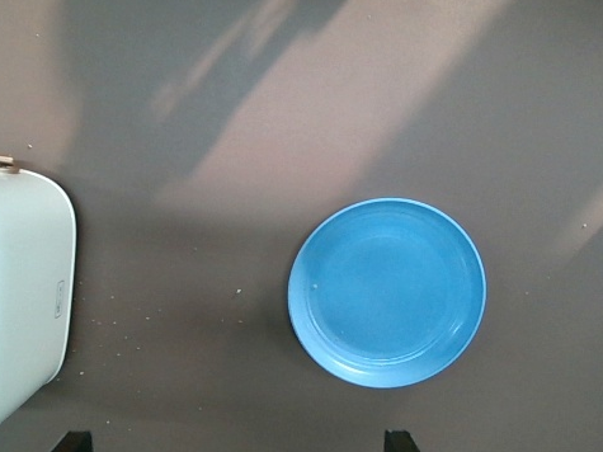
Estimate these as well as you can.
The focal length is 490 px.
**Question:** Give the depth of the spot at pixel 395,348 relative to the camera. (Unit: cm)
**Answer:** 52.6 cm

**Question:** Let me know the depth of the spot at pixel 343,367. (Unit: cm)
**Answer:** 51.8 cm

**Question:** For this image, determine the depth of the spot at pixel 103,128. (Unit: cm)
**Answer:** 48.8 cm

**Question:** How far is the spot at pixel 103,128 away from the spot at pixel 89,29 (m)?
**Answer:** 0.094 m

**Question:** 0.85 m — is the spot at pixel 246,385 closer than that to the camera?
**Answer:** yes

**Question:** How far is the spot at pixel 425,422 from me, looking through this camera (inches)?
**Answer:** 21.6 in

